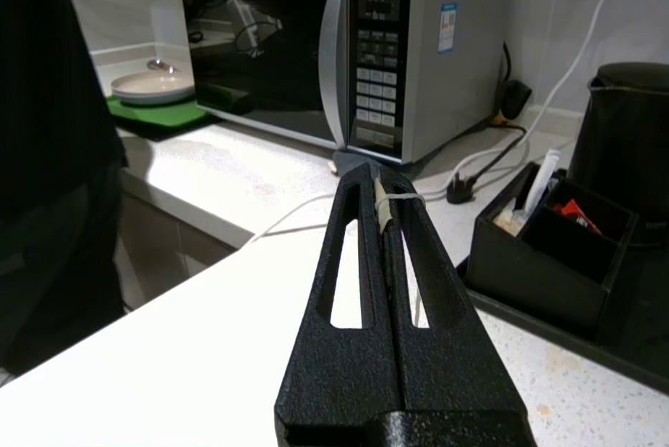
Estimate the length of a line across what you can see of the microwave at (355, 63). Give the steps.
True size ≈ 55.8 cm
Edge pixels: (192, 66), (500, 62)
Size in pixels = √((500 - 192)² + (66 - 62)²) = 308 px
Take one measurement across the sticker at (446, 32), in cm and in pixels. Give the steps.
True size ≈ 6.4 cm
Edge pixels: (445, 52), (449, 3)
Size in pixels = √((449 - 445)² + (52 - 3)²) = 49 px
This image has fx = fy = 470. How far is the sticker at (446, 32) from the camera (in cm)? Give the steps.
Distance = focal length × true size / size in pixels = 470 × 6.4 / 49 = 61.4 cm
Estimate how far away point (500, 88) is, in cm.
87.4
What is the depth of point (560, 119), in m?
0.836
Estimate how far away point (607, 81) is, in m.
0.498
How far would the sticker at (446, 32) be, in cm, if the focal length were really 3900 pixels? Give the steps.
Distance = focal length × true size / size in pixels = 3900 × 6.4 / 49 = 509.4 cm
